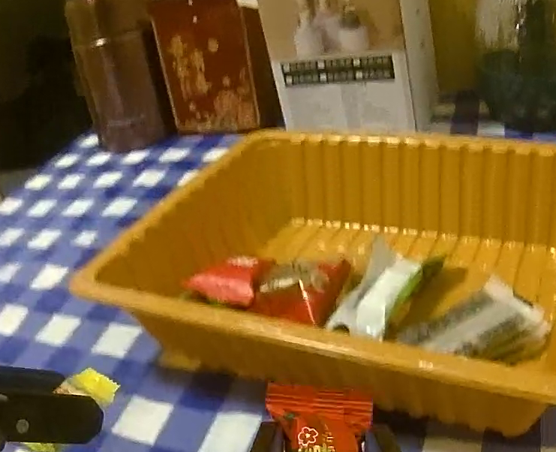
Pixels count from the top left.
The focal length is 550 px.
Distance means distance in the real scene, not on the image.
For the log: distance between the spot at pixel [301, 415] and the spot at pixel [75, 429]?
8.8 cm
Which is the far one, the spot at pixel [370, 19] or the spot at pixel [232, 100]?
the spot at pixel [232, 100]
What's the depth of the spot at pixel [324, 334] in this frame?
22.1 cm
is the spot at pixel [30, 132] nearer to camera compared to the spot at pixel [75, 429]
no
Out of the spot at pixel [301, 415] and the spot at pixel [217, 125], which is closer in?
the spot at pixel [301, 415]
